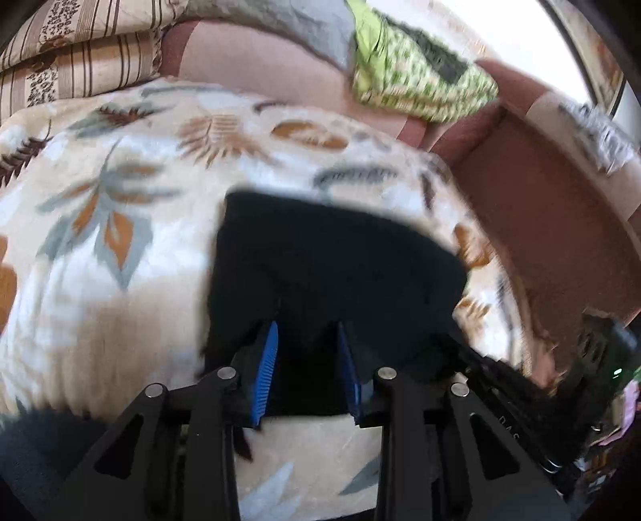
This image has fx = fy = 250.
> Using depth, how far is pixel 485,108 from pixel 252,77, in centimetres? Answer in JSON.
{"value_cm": 69.8}
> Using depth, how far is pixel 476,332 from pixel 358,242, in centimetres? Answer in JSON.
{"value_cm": 20.9}
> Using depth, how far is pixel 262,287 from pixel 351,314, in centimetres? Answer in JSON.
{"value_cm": 5.9}
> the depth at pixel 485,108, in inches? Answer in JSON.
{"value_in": 20.0}
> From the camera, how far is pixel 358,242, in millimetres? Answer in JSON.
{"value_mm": 183}
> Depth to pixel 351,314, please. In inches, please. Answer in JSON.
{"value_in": 6.0}
